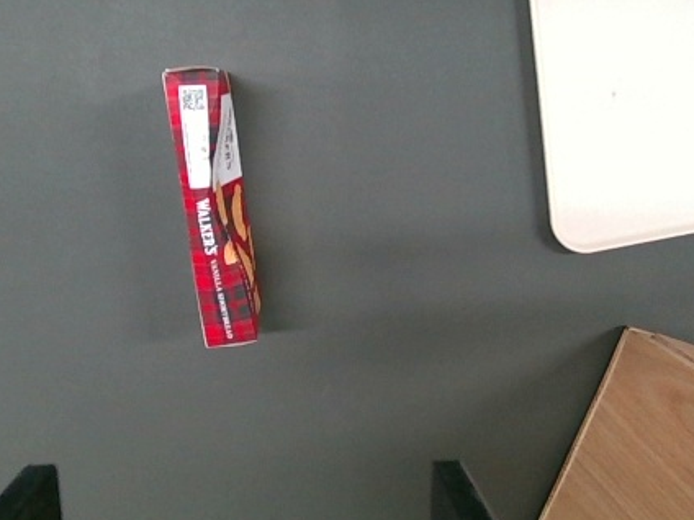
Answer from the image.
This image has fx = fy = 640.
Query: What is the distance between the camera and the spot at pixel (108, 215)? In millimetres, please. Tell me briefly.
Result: Roughly 560 mm.
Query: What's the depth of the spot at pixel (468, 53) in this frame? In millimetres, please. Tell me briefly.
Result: Roughly 558 mm.
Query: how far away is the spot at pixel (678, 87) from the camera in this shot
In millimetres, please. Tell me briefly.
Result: 579 mm.
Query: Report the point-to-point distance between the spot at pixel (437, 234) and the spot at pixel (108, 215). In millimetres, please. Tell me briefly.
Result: Roughly 301 mm.
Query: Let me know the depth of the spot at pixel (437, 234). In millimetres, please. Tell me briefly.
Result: Depth: 593 mm.
